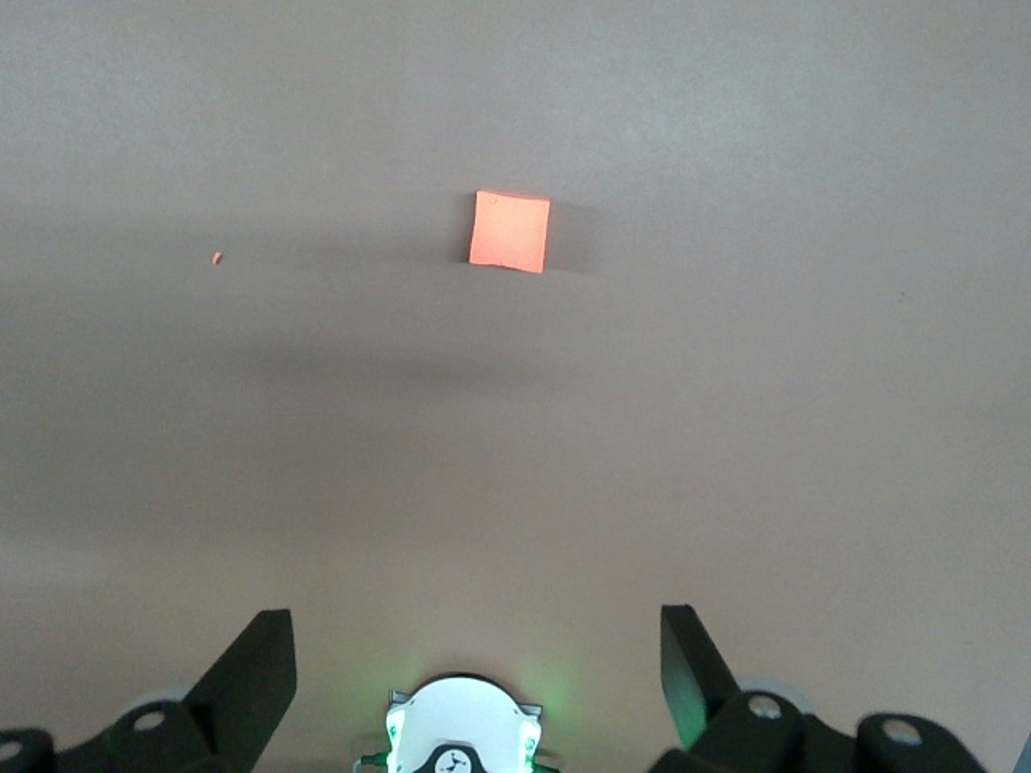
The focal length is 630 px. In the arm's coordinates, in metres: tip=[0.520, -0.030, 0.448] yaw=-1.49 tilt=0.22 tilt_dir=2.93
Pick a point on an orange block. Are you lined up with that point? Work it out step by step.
Orange block: at (509, 232)
Where the gripper would land: (533, 300)
Gap right in the picture ≈ -0.019 m
Gap up in the picture ≈ 0.067 m
Picture right, in the arm's axes = (cos(yaw), sin(yaw)) = (cos(-1.49), sin(-1.49)) = (0.081, -0.997)
Picture up, in the arm's axes = (-sin(yaw), cos(yaw)) = (0.997, 0.081)
Move = gap right · picture right + gap up · picture up = -0.019 · (0.081, -0.997) + 0.067 · (0.997, 0.081) = (0.065, 0.024) m
New position = tip + move = (0.520, -0.030) + (0.065, 0.024) = (0.585, -0.006) m
Distance to move = √(0.065² + 0.024²) = 0.069 m
Lined up (within 0.02 m)? 0.069 ≥ 0.02, so no
